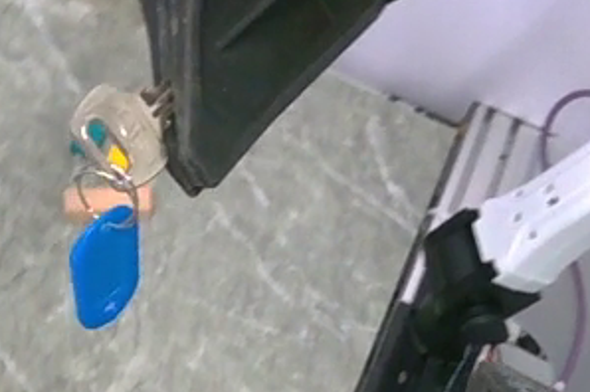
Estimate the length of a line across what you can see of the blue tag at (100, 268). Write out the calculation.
True size ≈ 1.8 cm
Endpoints: (70, 268), (139, 268)
Apparent size = 139 − 70 = 69 px
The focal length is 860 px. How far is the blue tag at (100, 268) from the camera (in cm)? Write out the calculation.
Depth = focal length × true size / apparent size = 860 × 1.8 / 69 = 22.4 cm
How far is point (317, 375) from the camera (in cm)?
71.8
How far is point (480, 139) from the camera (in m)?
0.88
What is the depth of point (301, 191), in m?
0.81
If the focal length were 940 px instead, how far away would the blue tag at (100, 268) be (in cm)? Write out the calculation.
Depth = focal length × true size / apparent size = 940 × 1.8 / 69 = 24.5 cm
